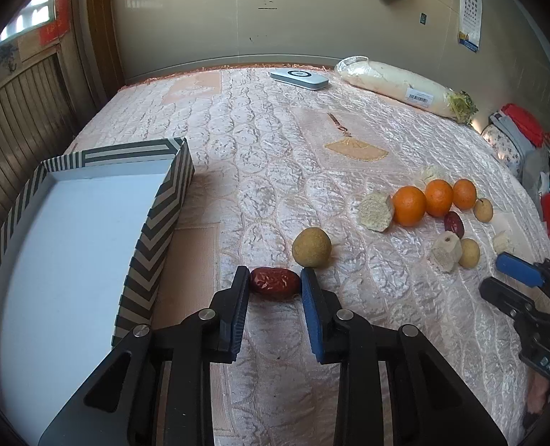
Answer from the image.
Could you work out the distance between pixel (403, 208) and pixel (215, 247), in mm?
Roughly 136 millimetres.

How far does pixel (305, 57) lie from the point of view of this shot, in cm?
Roughly 54.4 centimetres.

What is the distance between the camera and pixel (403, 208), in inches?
Roughly 5.6 inches.

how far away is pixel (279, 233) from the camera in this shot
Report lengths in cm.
Roughly 14.9 centimetres.

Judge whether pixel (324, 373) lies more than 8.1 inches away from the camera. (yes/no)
No.

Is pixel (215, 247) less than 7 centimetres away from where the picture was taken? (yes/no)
No.

